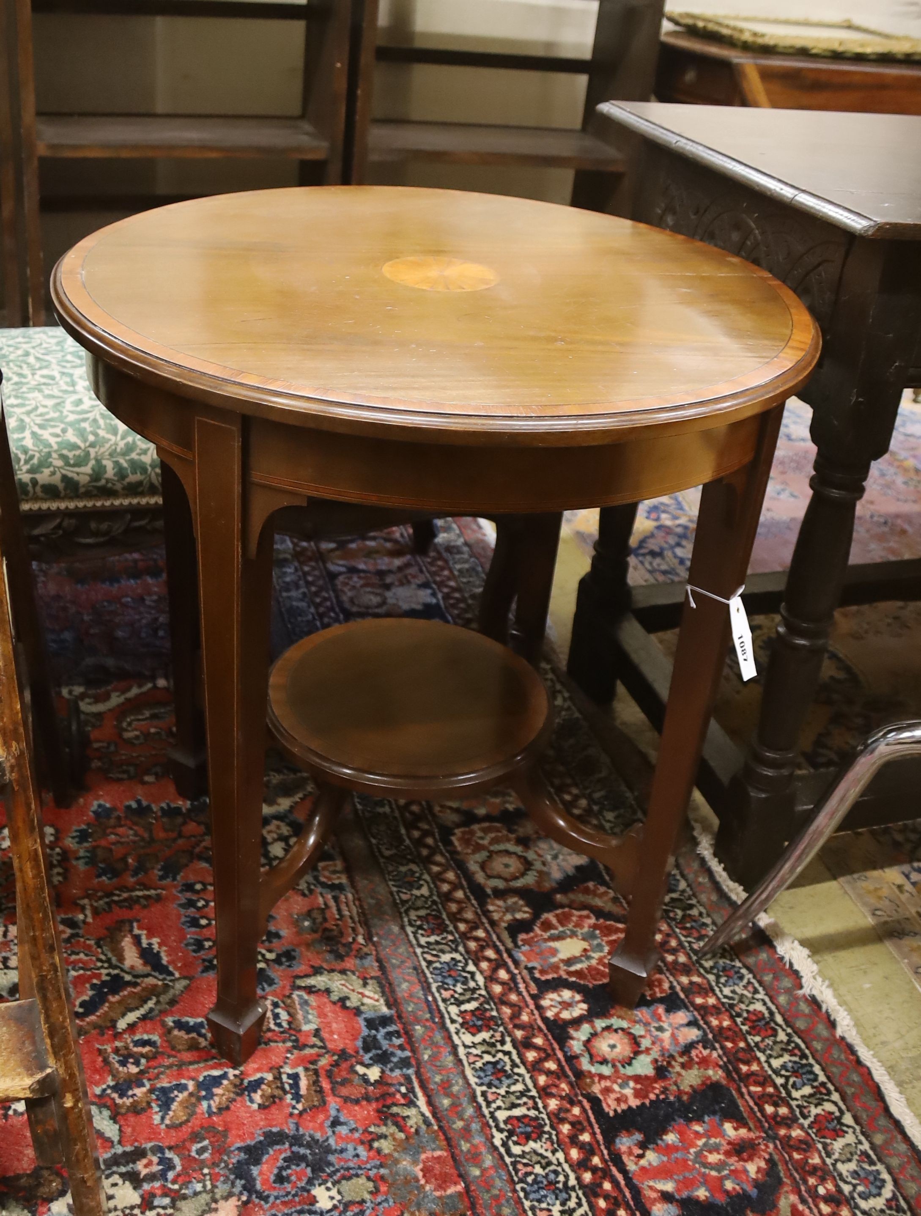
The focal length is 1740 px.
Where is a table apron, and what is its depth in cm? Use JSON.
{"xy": [435, 461], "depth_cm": 132.7}
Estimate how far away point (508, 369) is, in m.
1.369
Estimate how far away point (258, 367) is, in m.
1.333
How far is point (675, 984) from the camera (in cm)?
175.8
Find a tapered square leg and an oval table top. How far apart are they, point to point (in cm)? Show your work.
Tapered square leg: at (232, 723), depth ≈ 147.2 cm
Oval table top: at (435, 314), depth ≈ 146.9 cm
Offset in the image plane ≈ 38.5 cm
Depth offset = 147.2 - 146.9 = 0.3 cm
Distance = √(offset in the image plane² + depth offset²) = √(38.5² + 0.3²) = 38.5 cm
